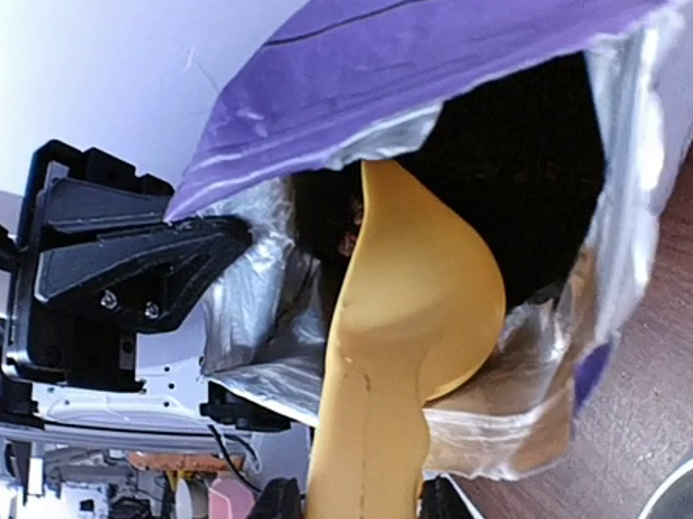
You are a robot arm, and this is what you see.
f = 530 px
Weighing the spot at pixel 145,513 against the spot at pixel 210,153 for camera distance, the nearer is the spot at pixel 210,153.
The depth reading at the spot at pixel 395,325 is 12.6 centimetres.
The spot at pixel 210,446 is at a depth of 77.8 centimetres.
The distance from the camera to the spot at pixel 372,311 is 12.7 centimetres.
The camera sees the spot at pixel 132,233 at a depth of 16.6 centimetres.
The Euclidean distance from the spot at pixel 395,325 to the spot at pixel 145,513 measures 451.2 centimetres.
